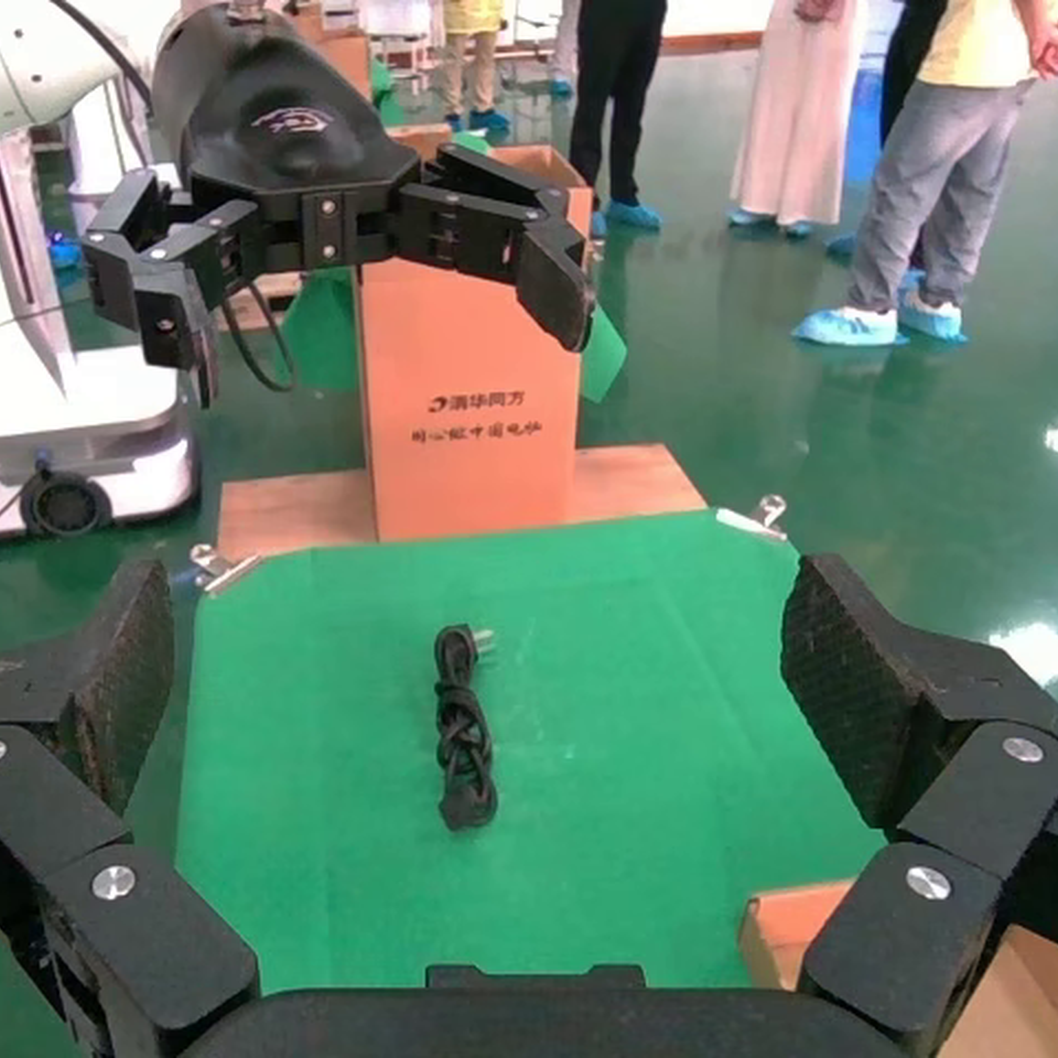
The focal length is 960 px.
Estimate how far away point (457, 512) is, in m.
1.962
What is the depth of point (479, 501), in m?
1.953
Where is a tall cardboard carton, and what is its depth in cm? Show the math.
Position in the image: (470, 375)
Opposite edges: (367, 401), (578, 393)
Span in pixels = sqrt((578 - 367)**2 + (401 - 393)**2) = 211 px
True span ~ 40.2 cm
Depth = focal length * true span / span in pixels = 960 * 40.2 / 211 = 182.9 cm
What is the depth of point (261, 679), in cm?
84.1
